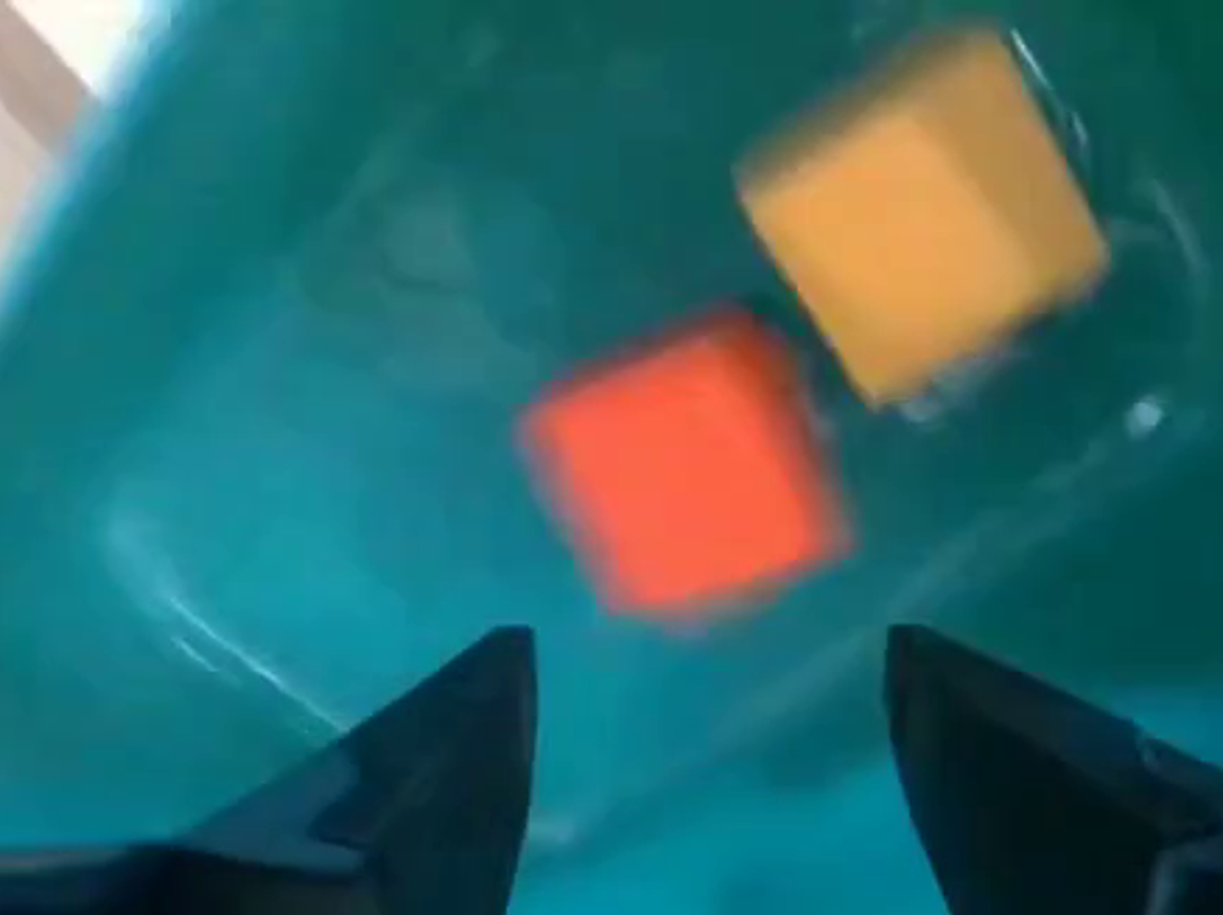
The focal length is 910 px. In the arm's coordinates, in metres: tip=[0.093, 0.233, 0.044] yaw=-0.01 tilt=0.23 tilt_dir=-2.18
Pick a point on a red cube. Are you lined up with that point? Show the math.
Red cube: pixel (687, 502)
Going straight down, the gripper lands at: (729, 596)
Gap right in the picture ≈ -0.006 m
Gap up in the picture ≈ 0.013 m
Picture right, in the arm's axes = (cos(yaw), sin(yaw)) = (cos(-0.01), sin(-0.01)) = (1.000, -0.010)
Picture up, in the arm's axes = (-sin(yaw), cos(yaw)) = (0.010, 1.000)
Move = gap right × picture right + gap up × picture up = -0.006 × (1.000, -0.010) + 0.013 × (0.010, 1.000) = (-0.006, 0.013) m
Target = tip + move = (0.093, 0.233) + (-0.006, 0.013) = (0.087, 0.246) m
Distance to move = √((-0.006)² + 0.013²) = 0.014 m
Lined up (within 0.02 m)? 0.014 < 0.02, so yes
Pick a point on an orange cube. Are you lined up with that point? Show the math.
Orange cube: pixel (922, 208)
Going straight down, the gripper lands at: (729, 596)
Gap right in the picture ≈ 0.018 m
Gap up in the picture ≈ 0.049 m
Picture right, in the arm's axes = (cos(yaw), sin(yaw)) = (cos(-0.01), sin(-0.01)) = (1.000, -0.010)
Picture up, in the arm's axes = (-sin(yaw), cos(yaw)) = (0.010, 1.000)
Move = gap right × picture right + gap up × picture up = 0.018 × (1.000, -0.010) + 0.049 × (0.010, 1.000) = (0.018, 0.049) m
Target = tip + move = (0.093, 0.233) + (0.018, 0.049) = (0.111, 0.282) m
Distance to move = √(0.018² + 0.049²) = 0.052 m
Lined up (within 0.02 m)? 0.052 ≥ 0.02, so no
